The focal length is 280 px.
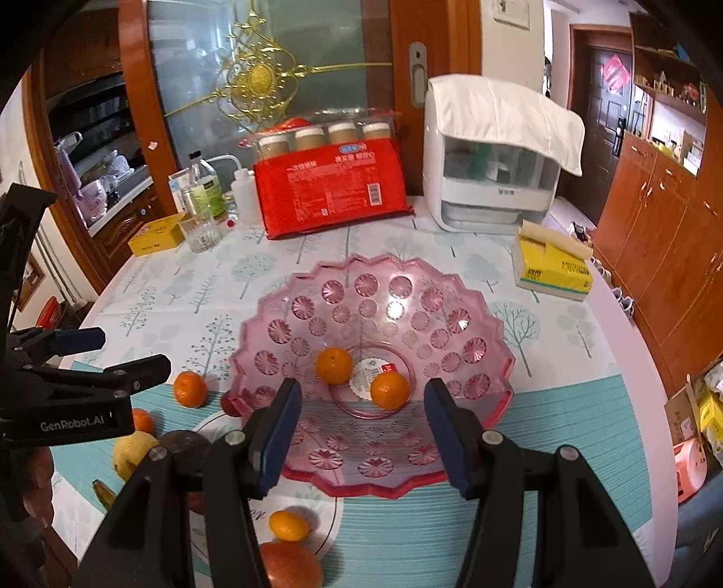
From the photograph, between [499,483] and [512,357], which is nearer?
[499,483]

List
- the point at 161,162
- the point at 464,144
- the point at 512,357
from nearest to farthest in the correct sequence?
the point at 512,357
the point at 464,144
the point at 161,162

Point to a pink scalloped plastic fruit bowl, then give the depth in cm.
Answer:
(456, 316), 30.4 cm

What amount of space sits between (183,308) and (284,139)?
352 mm

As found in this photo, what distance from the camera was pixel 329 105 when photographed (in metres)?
0.502

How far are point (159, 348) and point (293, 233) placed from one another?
0.335 metres

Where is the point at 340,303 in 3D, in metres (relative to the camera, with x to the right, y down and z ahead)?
(-0.028, -0.010, 0.346)

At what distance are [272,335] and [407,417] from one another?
0.558ft

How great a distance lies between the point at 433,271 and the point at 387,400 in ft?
0.537

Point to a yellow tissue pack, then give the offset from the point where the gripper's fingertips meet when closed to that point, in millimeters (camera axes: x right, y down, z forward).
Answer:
[553, 267], offset (290, -103, 215)

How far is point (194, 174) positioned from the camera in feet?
1.663

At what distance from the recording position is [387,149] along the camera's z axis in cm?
45.7

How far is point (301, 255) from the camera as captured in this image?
0.476 metres

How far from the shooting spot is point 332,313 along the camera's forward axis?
0.341 m

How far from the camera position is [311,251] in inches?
18.94

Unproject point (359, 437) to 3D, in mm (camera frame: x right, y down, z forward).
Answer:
(-3, 120, 244)

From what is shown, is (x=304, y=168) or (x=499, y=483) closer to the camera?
(x=499, y=483)

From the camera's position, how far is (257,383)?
0.821 feet

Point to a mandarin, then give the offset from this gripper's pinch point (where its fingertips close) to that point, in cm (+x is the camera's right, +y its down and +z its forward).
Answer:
(190, 388), offset (-20.1, 5.3, 14.0)

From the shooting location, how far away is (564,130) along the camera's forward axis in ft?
0.985
